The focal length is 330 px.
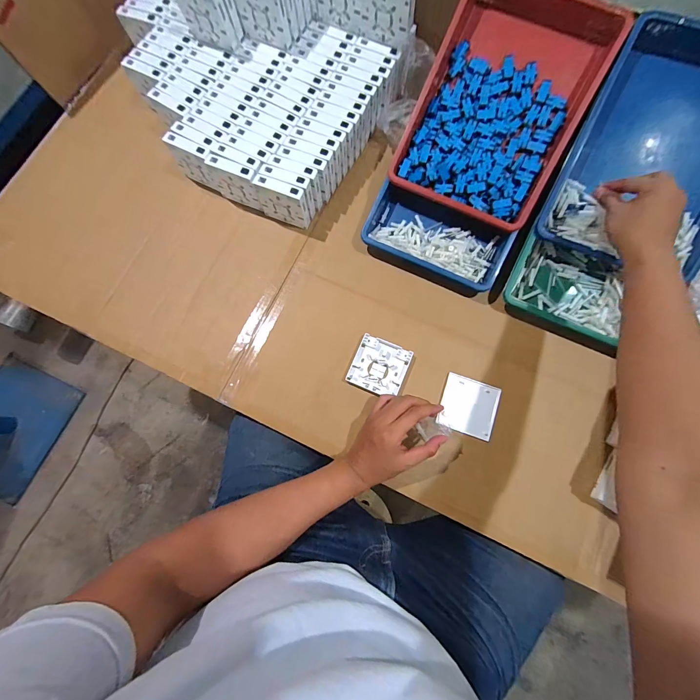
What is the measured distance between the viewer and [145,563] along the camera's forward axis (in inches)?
12.06

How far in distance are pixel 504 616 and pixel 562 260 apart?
537 mm

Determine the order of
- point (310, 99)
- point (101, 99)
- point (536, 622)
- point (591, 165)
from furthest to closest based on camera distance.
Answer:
point (101, 99)
point (310, 99)
point (591, 165)
point (536, 622)

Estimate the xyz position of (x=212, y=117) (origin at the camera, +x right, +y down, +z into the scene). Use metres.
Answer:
(-0.238, -0.403, 0.574)

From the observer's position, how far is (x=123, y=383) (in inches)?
51.19

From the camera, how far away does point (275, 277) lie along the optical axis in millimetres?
595

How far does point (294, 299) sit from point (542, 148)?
18.47 inches

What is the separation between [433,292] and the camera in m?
0.605

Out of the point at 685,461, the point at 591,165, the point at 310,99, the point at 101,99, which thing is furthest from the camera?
the point at 101,99

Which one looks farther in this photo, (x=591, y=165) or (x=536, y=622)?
(x=591, y=165)

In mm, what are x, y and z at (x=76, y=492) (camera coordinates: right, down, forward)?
(-988, 515, 1198)

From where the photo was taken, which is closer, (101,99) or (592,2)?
(592,2)

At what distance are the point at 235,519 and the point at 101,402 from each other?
1.229 m

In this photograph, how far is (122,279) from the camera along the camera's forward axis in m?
0.601

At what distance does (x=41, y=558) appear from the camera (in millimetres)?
1123

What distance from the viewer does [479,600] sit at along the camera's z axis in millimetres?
436

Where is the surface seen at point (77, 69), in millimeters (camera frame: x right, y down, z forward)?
(-592, -610, 720)

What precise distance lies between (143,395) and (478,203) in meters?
1.328

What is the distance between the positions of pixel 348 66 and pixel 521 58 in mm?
283

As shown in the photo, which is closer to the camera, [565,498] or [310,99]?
[565,498]

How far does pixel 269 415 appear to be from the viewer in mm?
556

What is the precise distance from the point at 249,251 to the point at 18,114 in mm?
1111

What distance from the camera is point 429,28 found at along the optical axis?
0.583 meters
